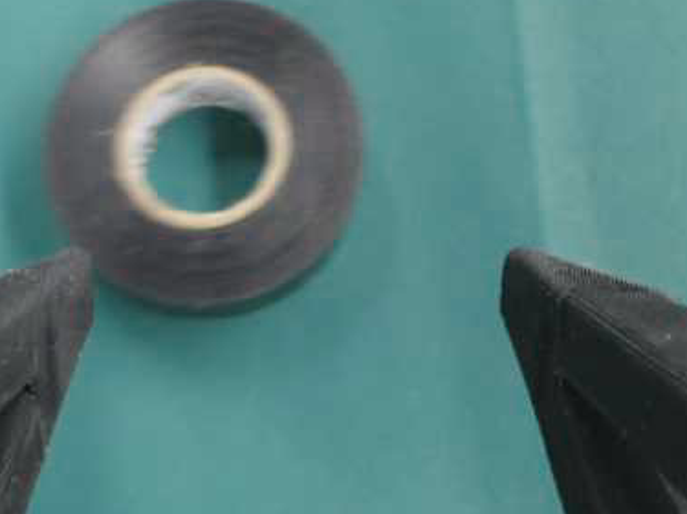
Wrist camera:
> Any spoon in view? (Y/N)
N
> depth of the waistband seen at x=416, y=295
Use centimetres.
No waistband in view, so I can't say.
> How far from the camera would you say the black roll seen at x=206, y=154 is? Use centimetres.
26.9 cm
